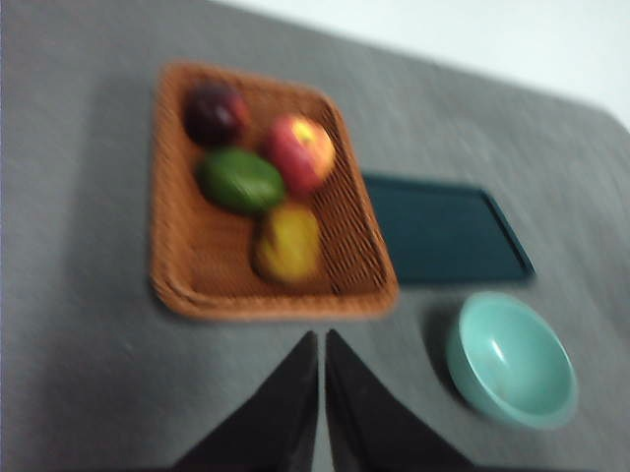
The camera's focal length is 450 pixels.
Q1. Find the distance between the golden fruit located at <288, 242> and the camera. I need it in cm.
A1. Approximately 37 centimetres.

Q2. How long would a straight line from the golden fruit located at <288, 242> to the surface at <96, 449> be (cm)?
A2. Approximately 19 centimetres.

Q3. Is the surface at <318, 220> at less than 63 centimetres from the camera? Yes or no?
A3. Yes.

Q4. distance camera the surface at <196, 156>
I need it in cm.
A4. Approximately 45 centimetres.

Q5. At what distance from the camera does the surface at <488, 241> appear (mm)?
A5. Approximately 572 millimetres.

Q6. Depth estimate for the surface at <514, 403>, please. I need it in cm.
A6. Approximately 42 centimetres.

